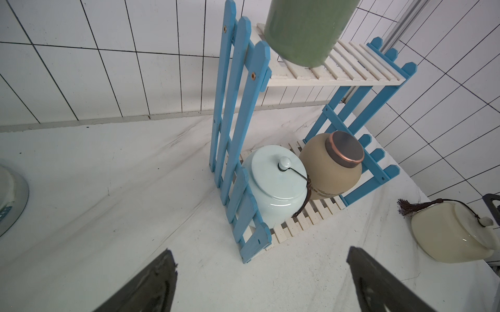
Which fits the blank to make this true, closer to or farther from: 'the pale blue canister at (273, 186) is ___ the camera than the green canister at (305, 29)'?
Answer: farther from
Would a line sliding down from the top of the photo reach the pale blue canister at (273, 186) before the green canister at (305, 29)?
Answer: no
